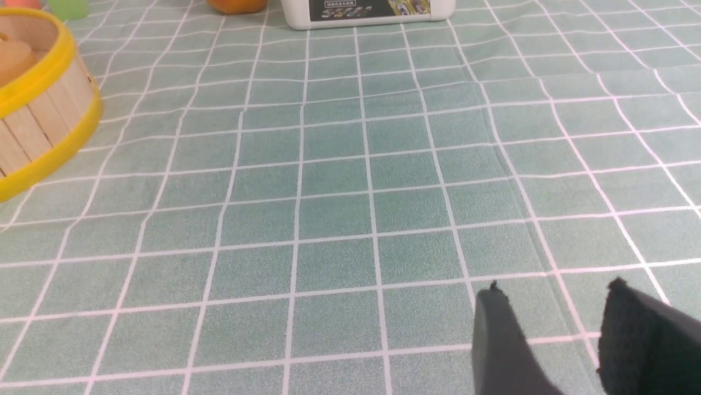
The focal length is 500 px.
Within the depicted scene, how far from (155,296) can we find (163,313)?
15 millimetres

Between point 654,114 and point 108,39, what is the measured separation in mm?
550

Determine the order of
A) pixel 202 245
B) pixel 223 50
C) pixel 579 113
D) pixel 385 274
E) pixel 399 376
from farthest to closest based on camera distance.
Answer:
pixel 223 50
pixel 579 113
pixel 202 245
pixel 385 274
pixel 399 376

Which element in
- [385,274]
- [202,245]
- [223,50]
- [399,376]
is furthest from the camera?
[223,50]

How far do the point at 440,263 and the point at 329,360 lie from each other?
0.082 meters

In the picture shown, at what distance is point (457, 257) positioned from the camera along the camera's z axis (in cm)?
27.9

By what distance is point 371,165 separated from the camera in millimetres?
345

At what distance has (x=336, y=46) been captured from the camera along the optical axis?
0.483 m

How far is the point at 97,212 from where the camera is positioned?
1.134 ft

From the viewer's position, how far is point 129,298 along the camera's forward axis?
286 mm

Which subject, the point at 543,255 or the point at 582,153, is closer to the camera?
the point at 543,255

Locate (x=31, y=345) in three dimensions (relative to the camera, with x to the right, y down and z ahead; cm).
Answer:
(-18.0, 7.6, 27.2)

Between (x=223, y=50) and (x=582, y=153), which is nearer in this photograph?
(x=582, y=153)

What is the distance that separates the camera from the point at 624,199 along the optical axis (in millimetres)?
302

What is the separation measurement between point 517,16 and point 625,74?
142 millimetres

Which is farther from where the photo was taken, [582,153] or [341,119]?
[341,119]

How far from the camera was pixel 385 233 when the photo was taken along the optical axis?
0.297m

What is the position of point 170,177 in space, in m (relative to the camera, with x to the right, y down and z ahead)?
(-0.139, -0.021, 0.363)

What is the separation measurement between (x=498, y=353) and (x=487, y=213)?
8.97 inches

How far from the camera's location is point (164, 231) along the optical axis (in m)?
0.323

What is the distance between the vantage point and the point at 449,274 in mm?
271

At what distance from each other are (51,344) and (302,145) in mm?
200

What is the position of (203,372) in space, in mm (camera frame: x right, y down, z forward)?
(-78, 82, 246)
